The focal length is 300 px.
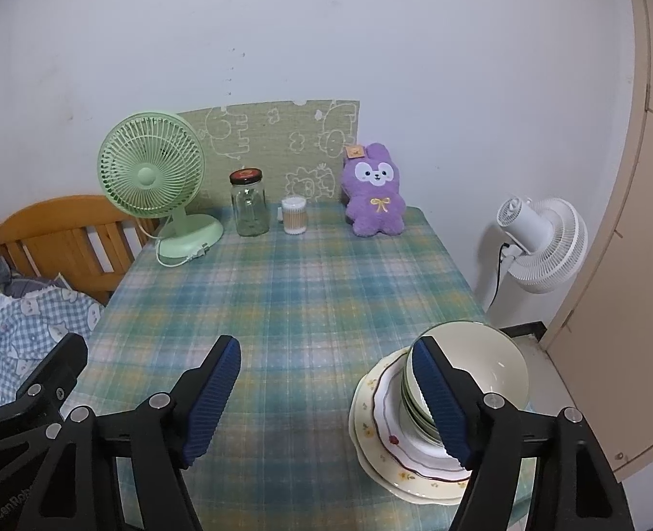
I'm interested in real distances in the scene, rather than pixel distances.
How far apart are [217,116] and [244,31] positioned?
221 millimetres

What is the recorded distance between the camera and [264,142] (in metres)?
0.67

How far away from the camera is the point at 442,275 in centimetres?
55.5

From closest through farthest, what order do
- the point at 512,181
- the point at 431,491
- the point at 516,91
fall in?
the point at 431,491
the point at 516,91
the point at 512,181

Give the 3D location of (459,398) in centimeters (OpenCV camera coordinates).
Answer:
(4.0, 4.0, 7.6)

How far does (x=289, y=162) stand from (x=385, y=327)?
47.3 cm

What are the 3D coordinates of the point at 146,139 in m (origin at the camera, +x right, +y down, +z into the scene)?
(-0.305, -0.213, 0.404)

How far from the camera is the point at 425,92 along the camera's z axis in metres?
0.61

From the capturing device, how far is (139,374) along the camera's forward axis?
1.190ft

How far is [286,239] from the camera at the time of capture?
0.65m

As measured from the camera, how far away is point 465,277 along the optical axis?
98.1 centimetres

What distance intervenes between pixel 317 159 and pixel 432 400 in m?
0.69

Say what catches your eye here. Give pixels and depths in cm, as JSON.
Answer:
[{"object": "purple plush rabbit", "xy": [376, 194], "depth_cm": 63.4}, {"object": "mint-green fan", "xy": [154, 174], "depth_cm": 44.3}, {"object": "plaid tabletop", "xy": [299, 300], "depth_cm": 50.1}]

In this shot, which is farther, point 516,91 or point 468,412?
point 516,91

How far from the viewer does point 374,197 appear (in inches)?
24.97

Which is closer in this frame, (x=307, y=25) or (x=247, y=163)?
(x=307, y=25)

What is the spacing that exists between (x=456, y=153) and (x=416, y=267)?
1.243 ft

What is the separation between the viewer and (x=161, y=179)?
45.4 cm
